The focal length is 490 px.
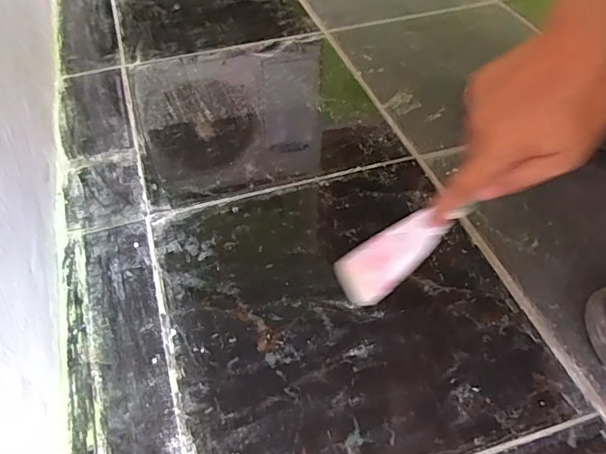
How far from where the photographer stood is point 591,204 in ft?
1.636

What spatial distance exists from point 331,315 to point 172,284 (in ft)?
0.482

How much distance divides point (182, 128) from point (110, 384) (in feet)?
1.041

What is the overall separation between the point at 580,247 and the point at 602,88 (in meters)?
0.205

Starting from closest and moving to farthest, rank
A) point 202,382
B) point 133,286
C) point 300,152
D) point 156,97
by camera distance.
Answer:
point 202,382
point 133,286
point 300,152
point 156,97

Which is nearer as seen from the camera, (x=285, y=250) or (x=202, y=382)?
(x=202, y=382)

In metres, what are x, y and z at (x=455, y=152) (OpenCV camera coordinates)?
(0.172, -0.084, 0.558)

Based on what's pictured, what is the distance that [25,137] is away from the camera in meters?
0.453

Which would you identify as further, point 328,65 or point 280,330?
point 328,65

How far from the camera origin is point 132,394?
37.3cm

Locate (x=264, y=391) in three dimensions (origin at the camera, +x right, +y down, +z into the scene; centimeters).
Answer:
(-3.0, 12.8, 37.6)

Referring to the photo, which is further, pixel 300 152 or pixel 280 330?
pixel 300 152

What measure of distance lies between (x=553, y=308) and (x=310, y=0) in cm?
61.9

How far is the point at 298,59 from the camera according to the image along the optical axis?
686mm

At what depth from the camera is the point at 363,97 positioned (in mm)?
627

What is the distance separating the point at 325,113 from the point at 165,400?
38.4 centimetres

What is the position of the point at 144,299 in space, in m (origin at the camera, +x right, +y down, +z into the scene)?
(-0.141, 0.064, 0.427)

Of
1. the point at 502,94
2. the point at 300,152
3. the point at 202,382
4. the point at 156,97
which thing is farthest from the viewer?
the point at 156,97

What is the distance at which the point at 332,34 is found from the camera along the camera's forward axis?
2.383ft

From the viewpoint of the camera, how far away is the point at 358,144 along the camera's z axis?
1.855ft

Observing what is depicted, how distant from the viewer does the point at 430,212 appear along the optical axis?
1.370ft

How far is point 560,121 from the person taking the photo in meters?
0.319

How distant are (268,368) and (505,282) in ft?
0.744
